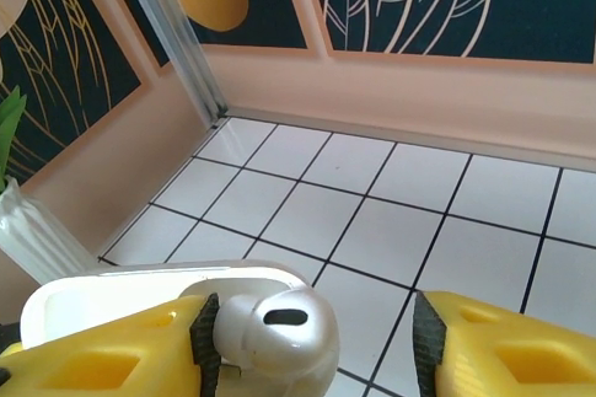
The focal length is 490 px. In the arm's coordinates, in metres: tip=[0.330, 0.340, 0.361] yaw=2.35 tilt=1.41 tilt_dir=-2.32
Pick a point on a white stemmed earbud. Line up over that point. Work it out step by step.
White stemmed earbud: at (283, 334)
Going straight down, the gripper lands at: (316, 319)
Gap right in the picture ≈ -0.004 m
Gap up in the picture ≈ -0.007 m
Picture right, in the arm's axes = (cos(yaw), sin(yaw)) = (cos(2.35), sin(2.35)) = (-0.703, 0.711)
Picture up, in the arm's axes = (-sin(yaw), cos(yaw)) = (-0.711, -0.703)
Move = gap right · picture right + gap up · picture up = -0.004 · (-0.703, 0.711) + (-0.007) · (-0.711, -0.703) = (0.008, 0.002) m
Goal = tip + move = (0.330, 0.340) + (0.008, 0.002) = (0.338, 0.342) m
Distance to move = √(0.008² + 0.002²) = 0.008 m
Lined up already (within 0.02 m)? 0.008 < 0.02, so yes
